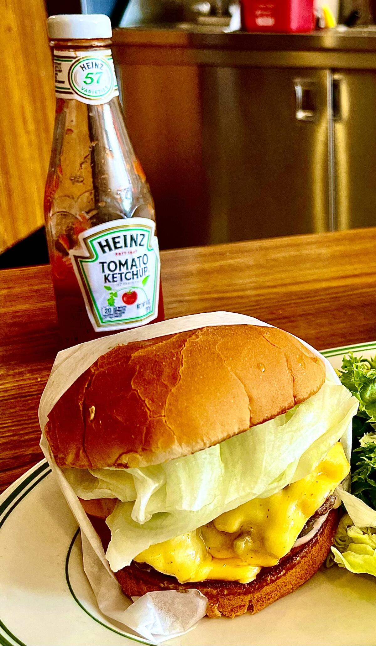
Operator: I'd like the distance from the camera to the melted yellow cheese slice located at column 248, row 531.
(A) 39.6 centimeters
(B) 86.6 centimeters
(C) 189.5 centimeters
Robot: A
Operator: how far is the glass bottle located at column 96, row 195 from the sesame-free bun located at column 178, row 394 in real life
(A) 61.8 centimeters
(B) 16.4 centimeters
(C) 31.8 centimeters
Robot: B
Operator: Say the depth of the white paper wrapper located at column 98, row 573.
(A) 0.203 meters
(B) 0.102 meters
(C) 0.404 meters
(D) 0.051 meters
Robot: C
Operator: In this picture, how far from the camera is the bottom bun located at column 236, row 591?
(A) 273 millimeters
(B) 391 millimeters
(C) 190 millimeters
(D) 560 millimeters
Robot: B
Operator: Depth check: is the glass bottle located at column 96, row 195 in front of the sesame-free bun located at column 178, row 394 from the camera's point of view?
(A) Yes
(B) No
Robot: B
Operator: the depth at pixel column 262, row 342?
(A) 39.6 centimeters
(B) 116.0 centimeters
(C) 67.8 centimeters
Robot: A
